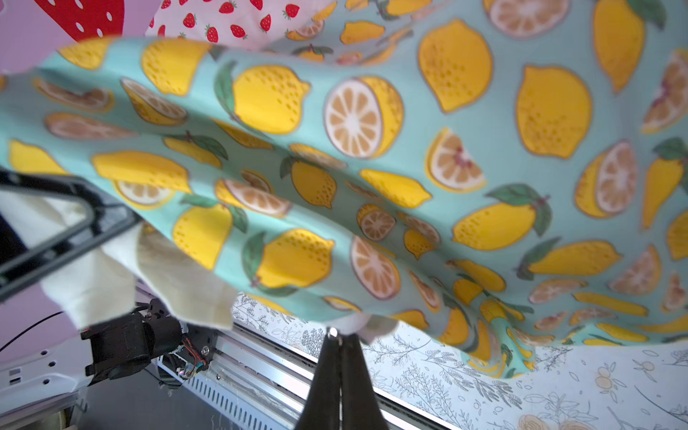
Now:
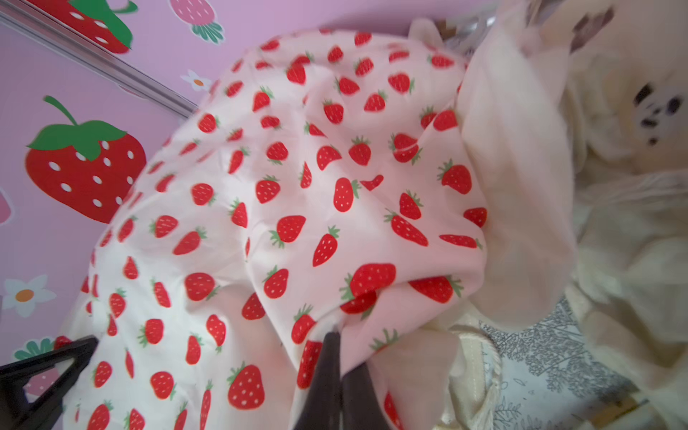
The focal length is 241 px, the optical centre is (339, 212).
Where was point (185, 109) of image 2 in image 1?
out of view
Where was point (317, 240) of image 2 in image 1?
out of view
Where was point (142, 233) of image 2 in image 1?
out of view
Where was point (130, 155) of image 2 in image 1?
out of view
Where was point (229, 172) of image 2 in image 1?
out of view
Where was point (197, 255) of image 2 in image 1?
out of view
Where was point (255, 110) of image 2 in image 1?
out of view
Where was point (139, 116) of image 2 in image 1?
out of view
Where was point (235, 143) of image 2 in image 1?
out of view
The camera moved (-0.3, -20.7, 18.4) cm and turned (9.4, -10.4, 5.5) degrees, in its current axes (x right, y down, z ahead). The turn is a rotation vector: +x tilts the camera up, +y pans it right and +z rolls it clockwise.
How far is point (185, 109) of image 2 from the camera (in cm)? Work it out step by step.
Same point in image 1: out of view, so can't triangulate
Estimated depth ≈ 58.5 cm
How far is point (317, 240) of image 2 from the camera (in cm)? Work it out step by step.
Same point in image 1: out of view, so can't triangulate
Estimated depth ≈ 12.4 cm
